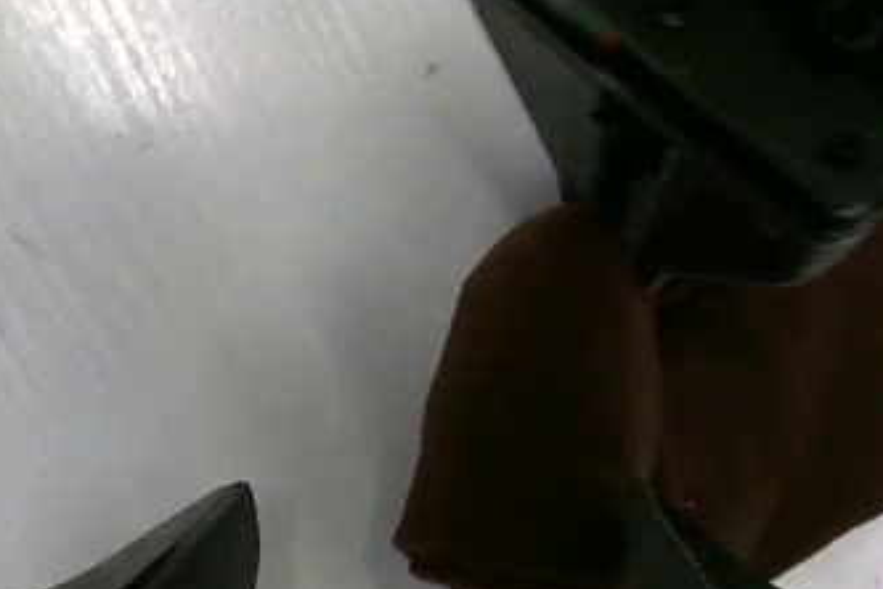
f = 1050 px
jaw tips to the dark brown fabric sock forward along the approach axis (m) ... 0.044
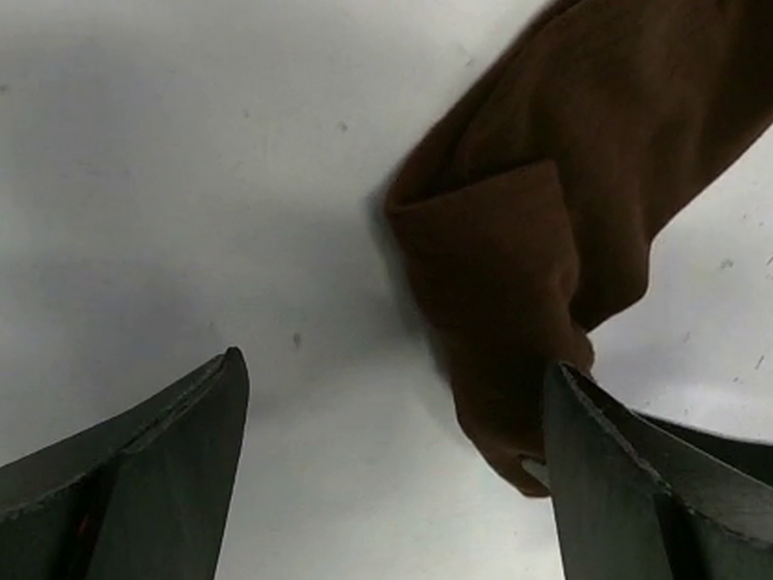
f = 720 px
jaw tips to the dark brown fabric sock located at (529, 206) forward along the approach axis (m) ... 0.042
